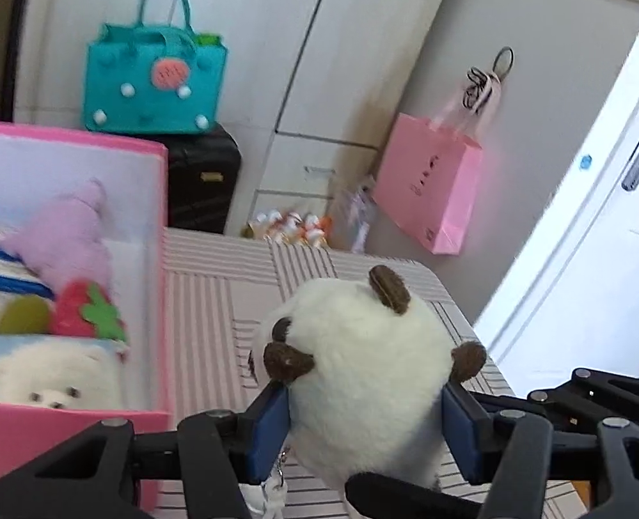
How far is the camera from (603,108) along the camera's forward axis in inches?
28.23

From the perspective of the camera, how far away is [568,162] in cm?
78.7

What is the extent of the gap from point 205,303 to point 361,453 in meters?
0.297

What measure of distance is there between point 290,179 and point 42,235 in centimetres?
104.1

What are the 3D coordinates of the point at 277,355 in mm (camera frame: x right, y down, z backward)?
(-13, 29, -143)

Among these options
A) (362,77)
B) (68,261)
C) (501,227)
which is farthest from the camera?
(362,77)

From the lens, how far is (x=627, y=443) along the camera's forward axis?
0.075 meters

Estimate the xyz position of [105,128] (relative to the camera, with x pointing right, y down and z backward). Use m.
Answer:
(-0.440, -0.270, -0.881)

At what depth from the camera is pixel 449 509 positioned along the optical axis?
0.123m

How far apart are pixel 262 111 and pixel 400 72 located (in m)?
0.397

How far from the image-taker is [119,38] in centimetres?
83.0

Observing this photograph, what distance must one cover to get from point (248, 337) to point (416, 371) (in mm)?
271

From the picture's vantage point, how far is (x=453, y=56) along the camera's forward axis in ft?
3.695

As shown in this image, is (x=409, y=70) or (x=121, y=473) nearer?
(x=121, y=473)

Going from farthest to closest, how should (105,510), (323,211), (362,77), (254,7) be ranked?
1. (323,211)
2. (362,77)
3. (254,7)
4. (105,510)

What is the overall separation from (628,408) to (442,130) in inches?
39.19

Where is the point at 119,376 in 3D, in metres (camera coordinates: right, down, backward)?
(-0.133, 0.075, -0.287)

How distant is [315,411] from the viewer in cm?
14.0

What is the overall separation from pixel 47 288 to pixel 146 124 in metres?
0.672

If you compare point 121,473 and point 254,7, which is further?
point 254,7

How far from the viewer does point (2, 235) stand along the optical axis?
0.353m

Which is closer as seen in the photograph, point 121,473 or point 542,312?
point 121,473

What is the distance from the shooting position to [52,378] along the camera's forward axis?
0.831 feet
